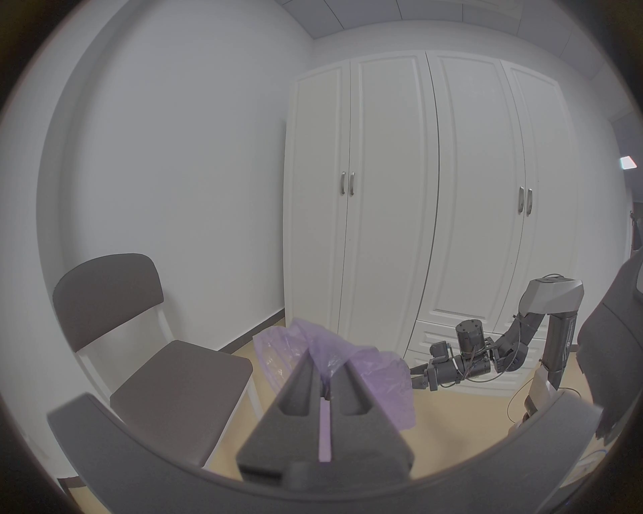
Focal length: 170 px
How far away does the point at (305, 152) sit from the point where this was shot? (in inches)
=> 33.3 in.
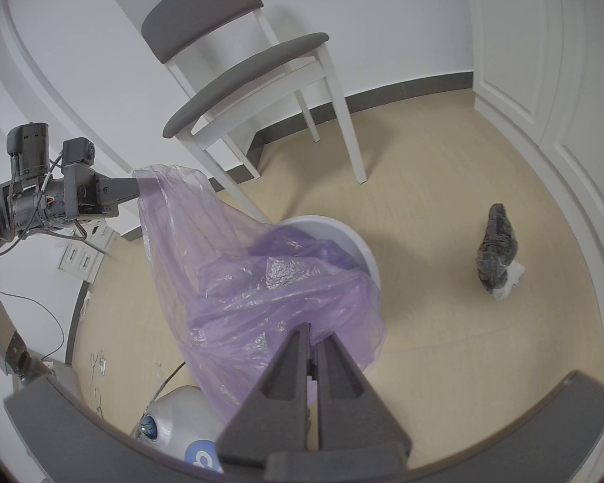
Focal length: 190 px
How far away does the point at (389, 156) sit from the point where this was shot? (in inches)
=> 23.3 in.
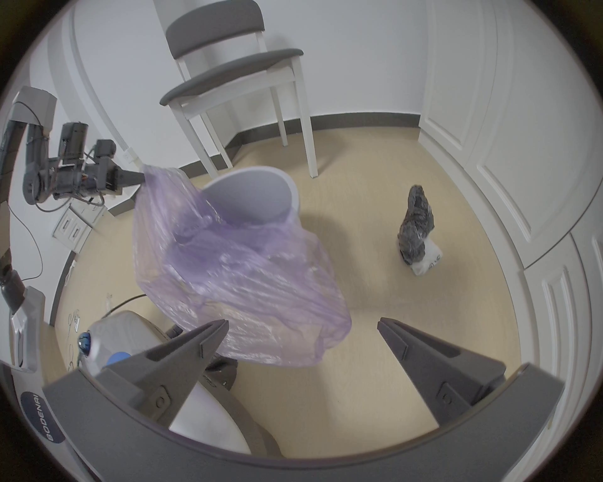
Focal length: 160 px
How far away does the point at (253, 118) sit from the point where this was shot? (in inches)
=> 32.0 in.
